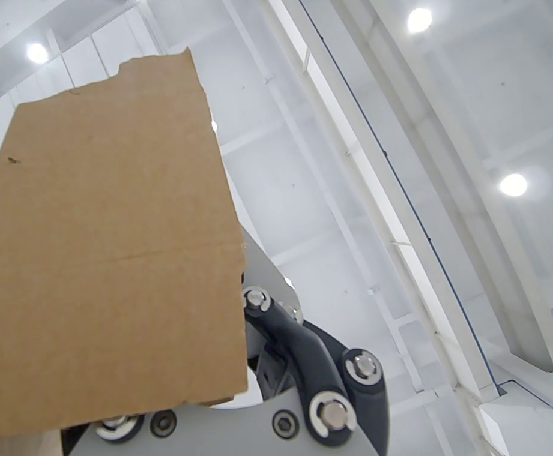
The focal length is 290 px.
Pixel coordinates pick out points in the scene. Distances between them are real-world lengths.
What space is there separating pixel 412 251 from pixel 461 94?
2507 millimetres

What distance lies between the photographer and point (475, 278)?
16.003 feet

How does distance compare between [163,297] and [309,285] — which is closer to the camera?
[163,297]

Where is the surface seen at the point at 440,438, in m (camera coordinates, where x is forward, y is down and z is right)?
(4.947, 3.416, 2.660)

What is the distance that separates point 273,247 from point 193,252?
18.493 ft

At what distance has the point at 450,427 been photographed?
16.330 ft

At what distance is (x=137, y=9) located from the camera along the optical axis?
18.213ft

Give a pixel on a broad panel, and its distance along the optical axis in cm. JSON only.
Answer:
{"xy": [101, 260], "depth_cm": 6.6}

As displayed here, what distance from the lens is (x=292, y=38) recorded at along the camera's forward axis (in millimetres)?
4696

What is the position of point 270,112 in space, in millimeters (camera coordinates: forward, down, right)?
(5565, -2229, -110)

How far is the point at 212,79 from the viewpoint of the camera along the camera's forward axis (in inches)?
219.85

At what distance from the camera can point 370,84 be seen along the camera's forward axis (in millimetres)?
4638

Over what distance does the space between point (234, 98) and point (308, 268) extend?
3616 mm

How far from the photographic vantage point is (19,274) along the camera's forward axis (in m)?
0.059

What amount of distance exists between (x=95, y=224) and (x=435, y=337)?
577.3 centimetres

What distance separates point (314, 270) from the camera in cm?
555.4

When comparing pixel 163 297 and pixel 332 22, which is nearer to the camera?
pixel 163 297
